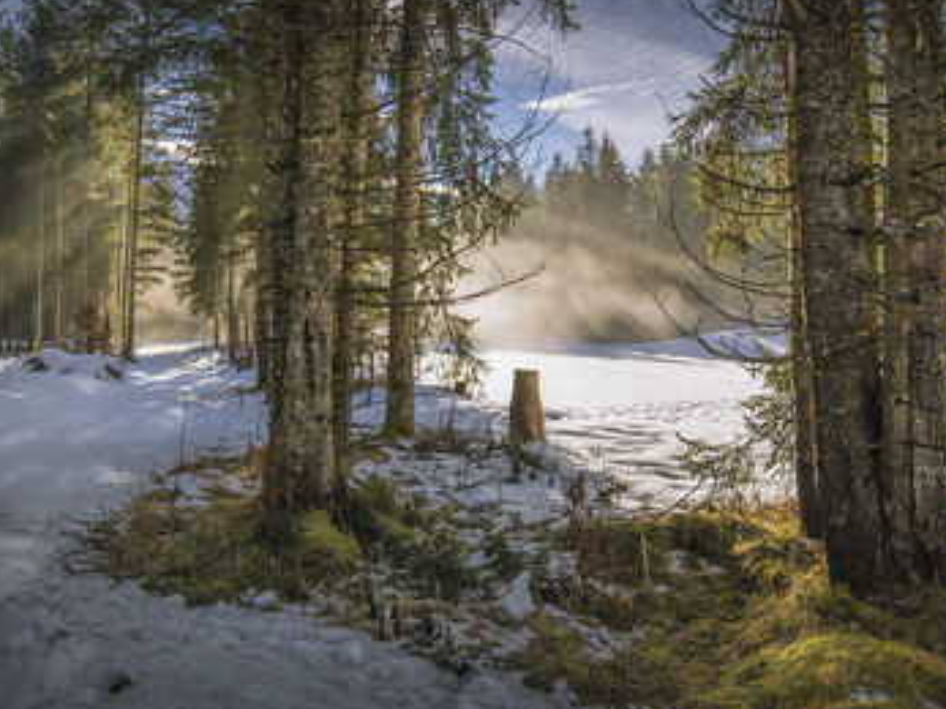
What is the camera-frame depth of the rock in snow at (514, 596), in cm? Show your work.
Opposite edges: (523, 571), (523, 620)
Real size across the line of sight: about 33.0 cm
Size in the image = 620 - 571 = 49 px
Focal length: about 570 px
Depth = focal length * real size / size in the image = 570 * 33.0 / 49 = 383.9 cm
